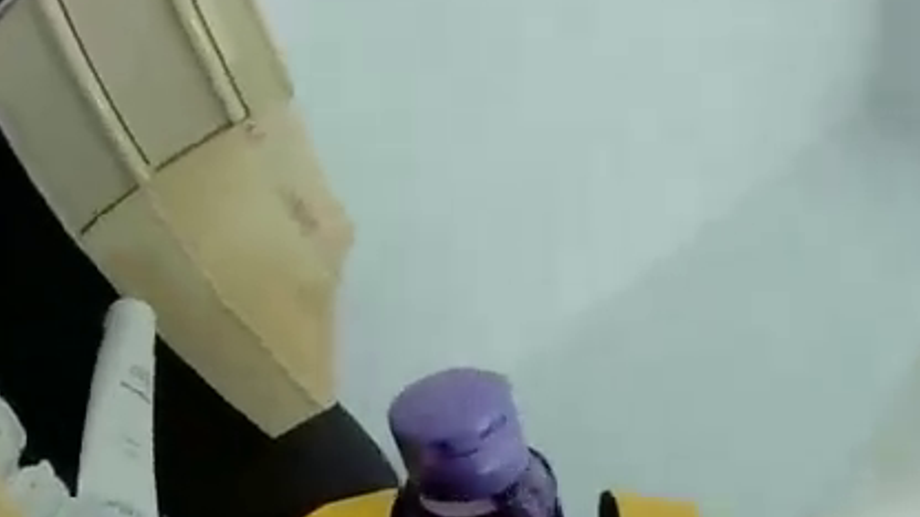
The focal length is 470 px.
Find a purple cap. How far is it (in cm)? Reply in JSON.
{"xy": [454, 423], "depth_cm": 8.4}
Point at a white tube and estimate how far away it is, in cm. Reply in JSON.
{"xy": [116, 460], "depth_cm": 12.5}
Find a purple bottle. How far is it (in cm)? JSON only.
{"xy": [483, 489], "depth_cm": 8.5}
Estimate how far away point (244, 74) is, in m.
0.184
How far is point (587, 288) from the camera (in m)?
0.792
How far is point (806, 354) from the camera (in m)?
0.651
